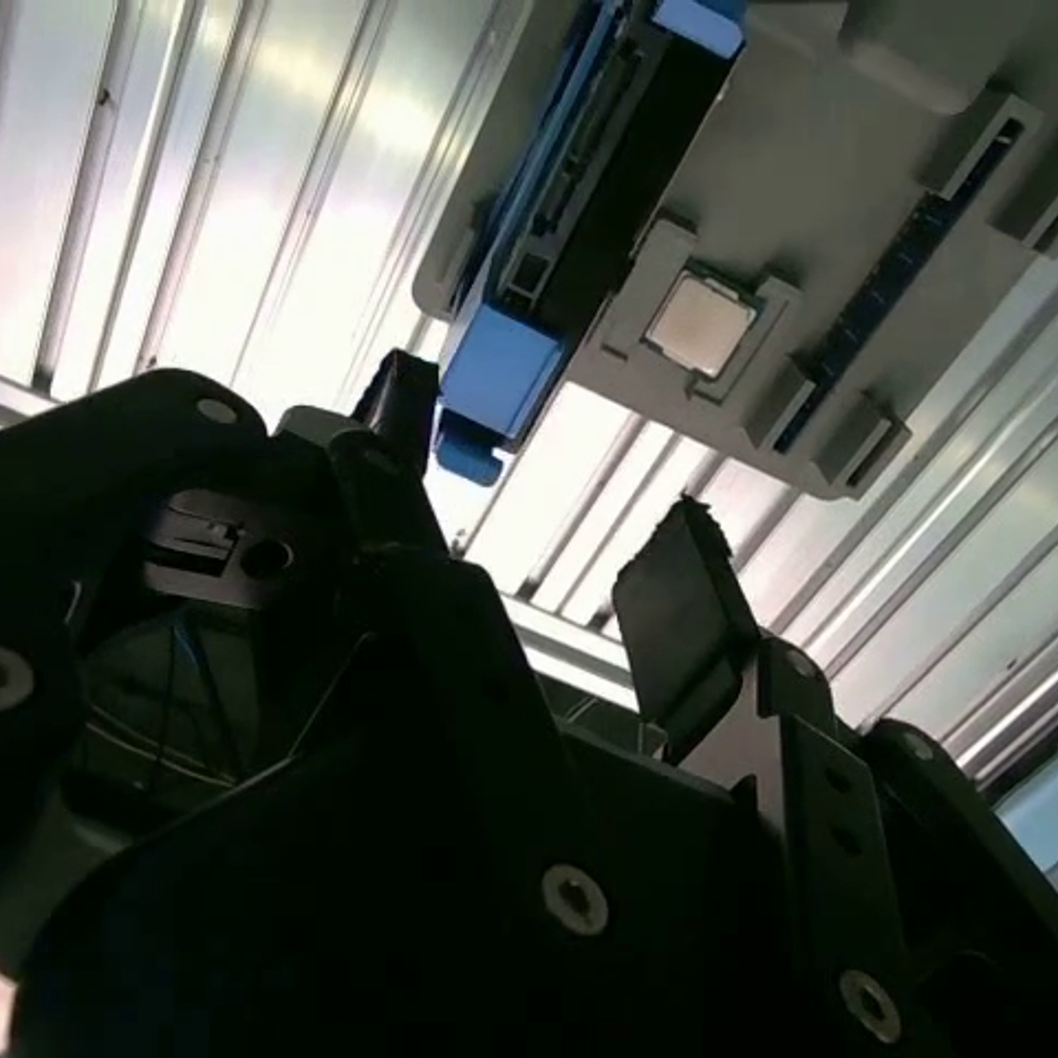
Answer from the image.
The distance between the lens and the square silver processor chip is 13.3 inches.
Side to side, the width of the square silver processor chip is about 1.3 inches.
